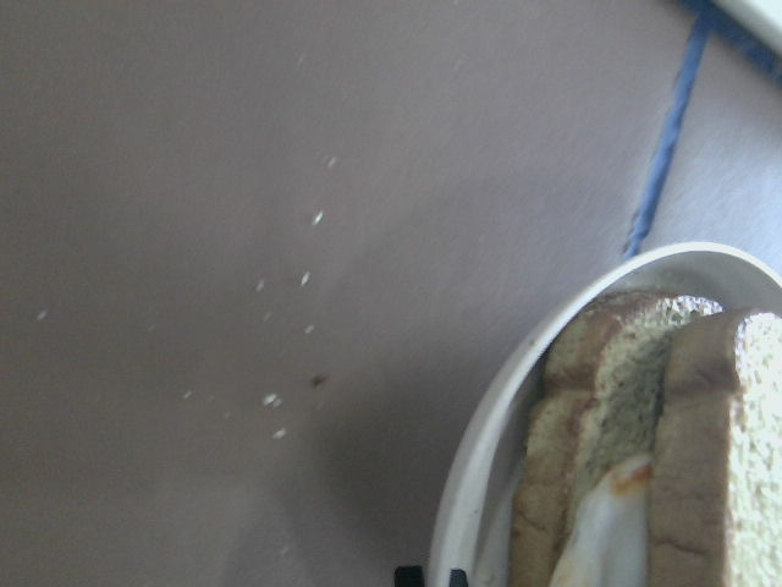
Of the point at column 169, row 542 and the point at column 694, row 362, the point at column 169, row 542 is lower.
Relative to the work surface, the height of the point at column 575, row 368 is 5 cm.
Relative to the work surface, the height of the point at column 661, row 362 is 6 cm.
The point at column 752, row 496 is 9 cm above the work surface.
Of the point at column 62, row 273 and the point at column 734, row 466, the point at column 734, row 466 is higher.
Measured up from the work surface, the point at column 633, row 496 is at 7 cm.
